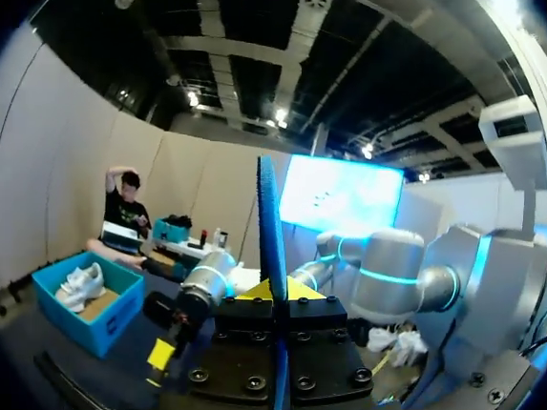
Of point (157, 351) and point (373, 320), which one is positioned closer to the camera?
point (157, 351)

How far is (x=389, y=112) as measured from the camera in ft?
13.989

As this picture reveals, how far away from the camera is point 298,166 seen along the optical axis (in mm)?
1823

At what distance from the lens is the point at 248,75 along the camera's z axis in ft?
14.638

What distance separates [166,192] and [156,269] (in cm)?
128.6

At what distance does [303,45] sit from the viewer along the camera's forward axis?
311.3cm

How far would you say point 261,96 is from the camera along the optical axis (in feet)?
17.098

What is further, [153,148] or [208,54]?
[208,54]

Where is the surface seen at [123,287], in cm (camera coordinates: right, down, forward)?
(-61.7, 33.9, 60.7)

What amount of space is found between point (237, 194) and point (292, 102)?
13.595 feet

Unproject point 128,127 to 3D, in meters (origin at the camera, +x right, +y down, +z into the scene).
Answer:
(-1.831, -0.948, 1.907)

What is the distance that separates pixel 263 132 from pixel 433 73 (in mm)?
5648

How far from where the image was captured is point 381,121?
4.733m

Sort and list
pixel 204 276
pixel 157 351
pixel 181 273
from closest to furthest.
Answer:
pixel 157 351
pixel 204 276
pixel 181 273

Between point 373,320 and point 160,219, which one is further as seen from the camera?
point 160,219

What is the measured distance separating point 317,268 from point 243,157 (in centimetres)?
192.6

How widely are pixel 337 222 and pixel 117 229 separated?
1896 millimetres

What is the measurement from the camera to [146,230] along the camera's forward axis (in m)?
1.707

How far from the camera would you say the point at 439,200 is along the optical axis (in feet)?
6.363

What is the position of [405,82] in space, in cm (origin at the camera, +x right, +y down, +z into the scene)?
(288.7, -272.3, 315.1)

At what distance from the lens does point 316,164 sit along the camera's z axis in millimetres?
1722

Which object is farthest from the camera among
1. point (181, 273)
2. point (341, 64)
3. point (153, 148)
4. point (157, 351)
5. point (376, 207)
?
point (341, 64)

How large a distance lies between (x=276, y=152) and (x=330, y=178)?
83.8cm
